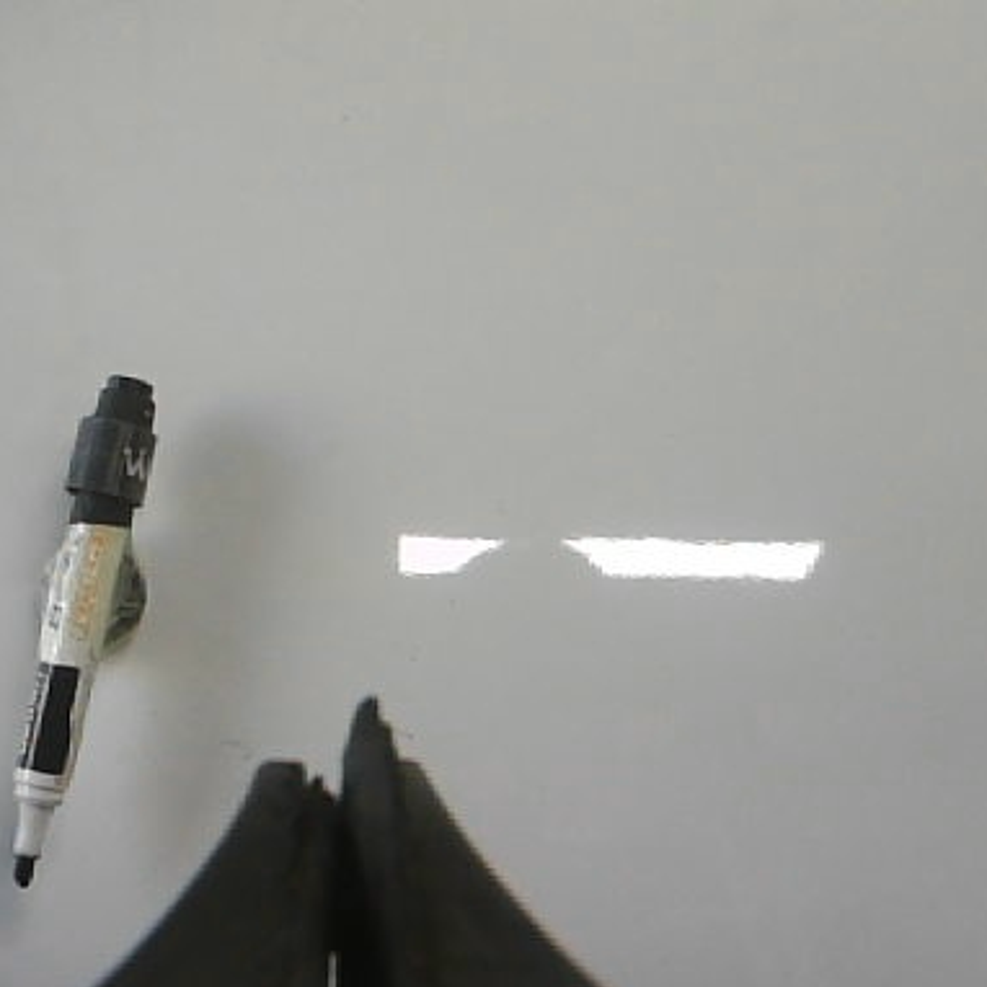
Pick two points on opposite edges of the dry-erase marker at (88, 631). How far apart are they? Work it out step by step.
Physical span ≈ 11.4 cm
Endpoints: (63, 797), (129, 378)
Apparent span = √((129 - 63)² + (797 - 378)²) = 424 px
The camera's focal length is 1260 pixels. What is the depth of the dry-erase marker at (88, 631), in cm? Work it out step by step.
Distance from the camera = focal length · physical span / apparent span = 1260 · 11.4 / 424 = 33.9 cm
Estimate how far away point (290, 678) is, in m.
0.363
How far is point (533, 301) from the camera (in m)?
0.374
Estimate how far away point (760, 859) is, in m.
0.358
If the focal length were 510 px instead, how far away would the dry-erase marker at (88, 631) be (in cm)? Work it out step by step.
Distance from the camera = focal length · physical span / apparent span = 510 · 11.4 / 424 = 13.7 cm
